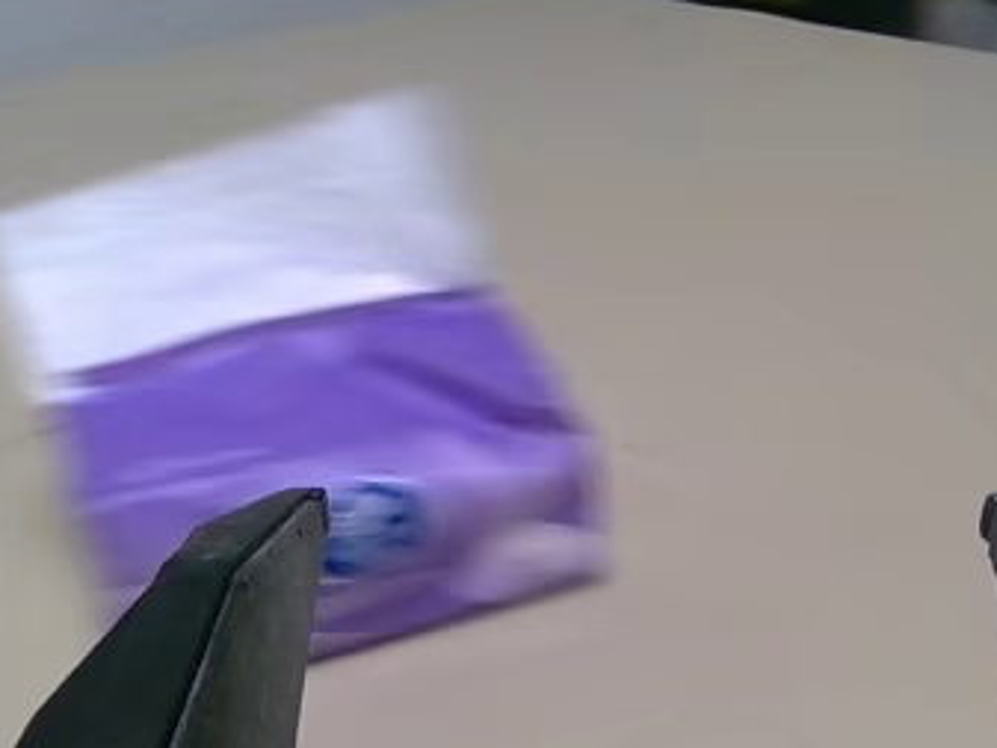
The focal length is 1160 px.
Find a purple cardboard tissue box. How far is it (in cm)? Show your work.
Pixel: (264, 314)
Endpoints: (225, 148), (377, 639)
Apparent size = √((377 − 225)² + (639 − 148)²) = 514 px
Real size ≈ 12.6 cm
Distance = focal length × real size ÷ apparent size = 1160 × 12.6 ÷ 514 = 28.4 cm
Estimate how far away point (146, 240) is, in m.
0.28
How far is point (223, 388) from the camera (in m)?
0.27
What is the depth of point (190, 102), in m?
0.80
